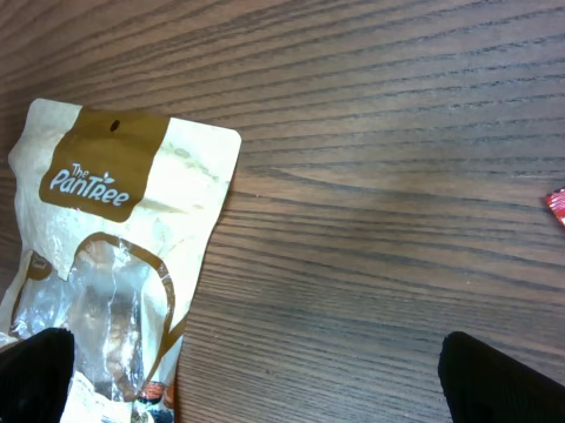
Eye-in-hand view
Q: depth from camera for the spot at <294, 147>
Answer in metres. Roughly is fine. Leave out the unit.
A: 0.19
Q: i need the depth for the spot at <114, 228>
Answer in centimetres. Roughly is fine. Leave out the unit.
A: 22
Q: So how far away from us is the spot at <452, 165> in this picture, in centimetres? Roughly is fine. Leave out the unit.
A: 17
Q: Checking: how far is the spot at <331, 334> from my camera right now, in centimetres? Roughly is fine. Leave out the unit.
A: 20
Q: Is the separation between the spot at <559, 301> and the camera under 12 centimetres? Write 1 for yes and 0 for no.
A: 0
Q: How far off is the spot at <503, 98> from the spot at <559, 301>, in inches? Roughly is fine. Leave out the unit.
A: 3
